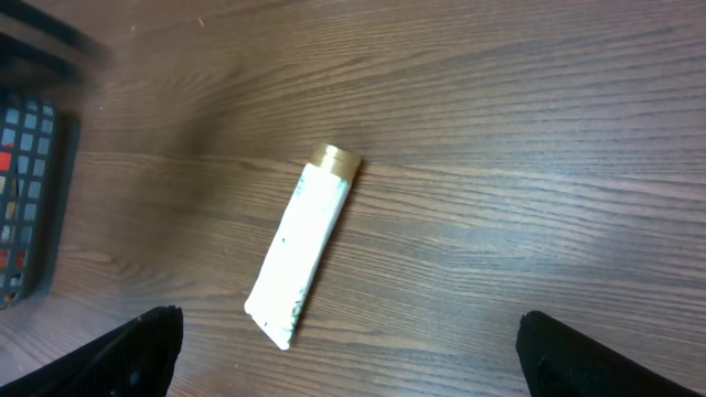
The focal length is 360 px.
**Distance of point (578, 65) from the lens? I need it in mm.**
301

**How far is it from point (509, 73) over to point (584, 191)? I need it in mm.**
123

**In this image, is point (417, 35) over 200 millimetres away from the camera?**
yes

**Work out how far point (280, 304) is from the camera's viewpoint. I need it in mm.**
372

